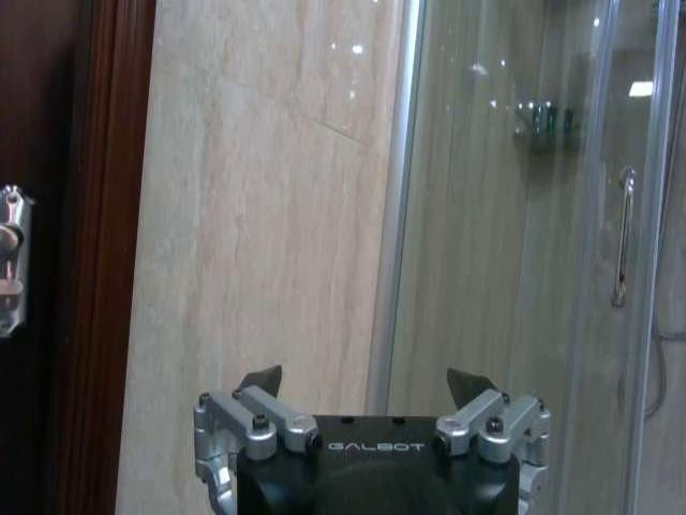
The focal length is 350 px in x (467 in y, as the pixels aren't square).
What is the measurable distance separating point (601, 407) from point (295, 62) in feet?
2.088

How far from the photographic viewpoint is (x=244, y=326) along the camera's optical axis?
575 millimetres

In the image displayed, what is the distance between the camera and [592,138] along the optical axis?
0.542m

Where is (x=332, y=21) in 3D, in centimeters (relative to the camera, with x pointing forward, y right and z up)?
(65.4, -2.6, 33.5)

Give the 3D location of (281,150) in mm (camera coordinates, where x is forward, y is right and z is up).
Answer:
(599, -112, 140)

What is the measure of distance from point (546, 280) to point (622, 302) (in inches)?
4.04

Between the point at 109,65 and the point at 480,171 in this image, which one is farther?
the point at 480,171

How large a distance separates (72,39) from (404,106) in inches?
23.29

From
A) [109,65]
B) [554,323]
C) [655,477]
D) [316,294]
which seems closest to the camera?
[109,65]

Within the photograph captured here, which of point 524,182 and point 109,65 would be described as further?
point 524,182

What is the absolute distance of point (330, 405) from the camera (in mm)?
713

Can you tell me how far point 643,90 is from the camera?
0.514 m

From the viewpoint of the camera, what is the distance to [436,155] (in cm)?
76.3

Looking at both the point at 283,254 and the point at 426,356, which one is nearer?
the point at 283,254

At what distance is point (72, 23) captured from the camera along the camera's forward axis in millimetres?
453

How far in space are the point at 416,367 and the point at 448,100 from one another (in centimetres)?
43.7

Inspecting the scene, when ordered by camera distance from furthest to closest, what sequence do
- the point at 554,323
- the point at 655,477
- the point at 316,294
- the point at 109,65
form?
the point at 655,477
the point at 316,294
the point at 554,323
the point at 109,65

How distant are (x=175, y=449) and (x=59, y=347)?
183 millimetres

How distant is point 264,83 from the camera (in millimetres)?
569

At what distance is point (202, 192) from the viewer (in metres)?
0.514

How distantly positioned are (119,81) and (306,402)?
0.487 metres

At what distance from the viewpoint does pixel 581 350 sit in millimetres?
529

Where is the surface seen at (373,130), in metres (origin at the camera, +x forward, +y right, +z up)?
(0.746, 0.058, 0.207)
